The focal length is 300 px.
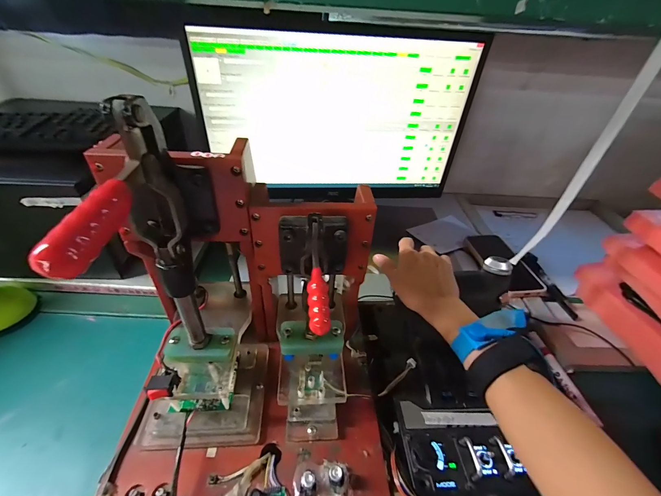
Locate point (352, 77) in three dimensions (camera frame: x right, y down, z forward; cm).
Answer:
(3.9, -29.8, 52.2)

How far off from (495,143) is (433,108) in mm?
317

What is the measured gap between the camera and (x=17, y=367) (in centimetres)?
41.0

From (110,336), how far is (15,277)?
0.21 m

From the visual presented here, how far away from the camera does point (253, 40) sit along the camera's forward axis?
468 mm

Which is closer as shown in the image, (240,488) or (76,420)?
(240,488)

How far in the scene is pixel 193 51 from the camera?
46.4 cm

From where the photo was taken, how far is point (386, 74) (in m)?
0.52

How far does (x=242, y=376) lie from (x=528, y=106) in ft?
2.73

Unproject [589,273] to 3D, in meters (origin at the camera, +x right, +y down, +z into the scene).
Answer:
(0.464, 0.046, 0.536)

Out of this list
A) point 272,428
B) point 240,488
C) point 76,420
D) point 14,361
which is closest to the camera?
point 240,488

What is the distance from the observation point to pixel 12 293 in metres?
0.47

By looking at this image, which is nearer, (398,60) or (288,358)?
(288,358)

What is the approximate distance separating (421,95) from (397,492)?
22.81 inches

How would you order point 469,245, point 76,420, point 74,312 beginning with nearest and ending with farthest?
point 76,420 < point 74,312 < point 469,245

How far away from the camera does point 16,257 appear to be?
0.50 m

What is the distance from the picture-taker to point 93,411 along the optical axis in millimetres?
382

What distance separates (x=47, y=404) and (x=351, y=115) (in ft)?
2.08

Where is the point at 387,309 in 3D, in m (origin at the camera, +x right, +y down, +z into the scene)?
(0.083, 0.091, 0.439)

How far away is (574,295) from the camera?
56.1 centimetres

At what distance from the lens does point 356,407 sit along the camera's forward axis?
1.034 feet

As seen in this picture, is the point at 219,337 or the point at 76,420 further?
the point at 76,420

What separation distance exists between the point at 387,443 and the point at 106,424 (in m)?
0.34
